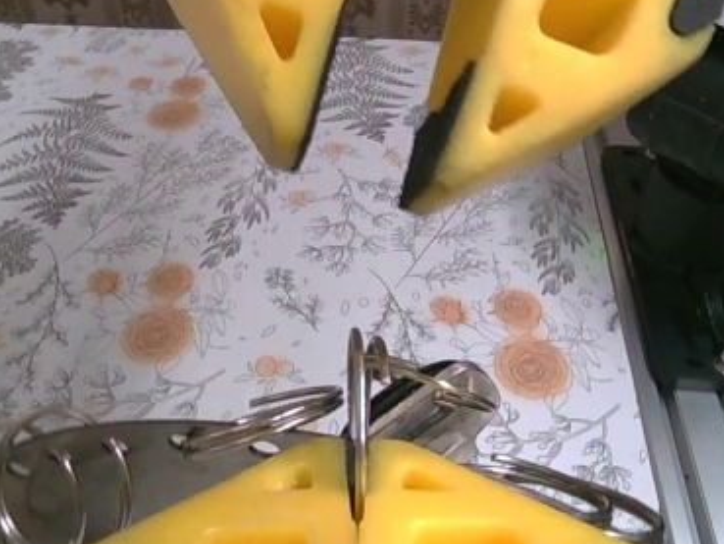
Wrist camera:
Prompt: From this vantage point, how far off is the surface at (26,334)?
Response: Roughly 0.422m.

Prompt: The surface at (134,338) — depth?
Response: About 0.421m from the camera.

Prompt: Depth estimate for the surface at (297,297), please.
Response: 0.444m.

